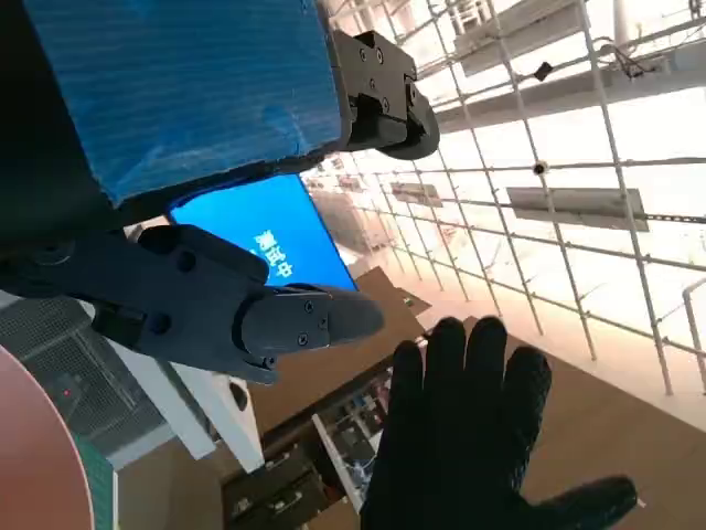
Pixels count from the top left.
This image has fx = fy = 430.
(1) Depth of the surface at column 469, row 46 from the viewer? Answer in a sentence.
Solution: I'd estimate 3.36 m.
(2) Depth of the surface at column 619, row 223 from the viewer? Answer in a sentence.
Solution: I'd estimate 3.00 m.
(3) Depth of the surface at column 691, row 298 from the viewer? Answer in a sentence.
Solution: I'd estimate 2.69 m.
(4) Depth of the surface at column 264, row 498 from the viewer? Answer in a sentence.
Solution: I'd estimate 2.76 m.
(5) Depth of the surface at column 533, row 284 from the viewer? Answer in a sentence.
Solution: I'd estimate 4.07 m.
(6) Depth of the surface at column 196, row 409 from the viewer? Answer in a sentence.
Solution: I'd estimate 1.09 m.
